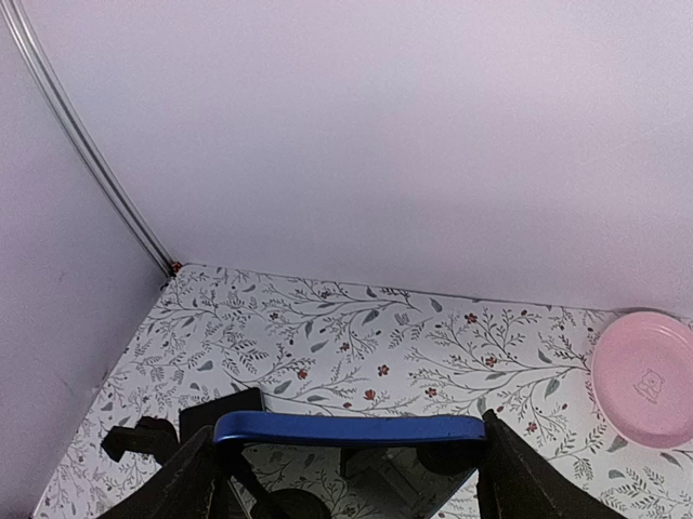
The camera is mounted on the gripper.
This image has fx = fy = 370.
Prompt: Taking the surface at (238, 482) as the reference, how far behind it is the surface at (533, 77) in depth, in cm?
Response: 19.6 cm.

Prompt: What's the distance to the surface at (303, 427) from the camera position, in cm?
Response: 7.6 cm.

Prompt: Depth to the surface at (659, 142), please. [cm]
Response: 26.1 cm.

Prompt: Distance between the surface at (533, 77) and the surface at (628, 455) please
[cm]
Response: 43.4 cm.

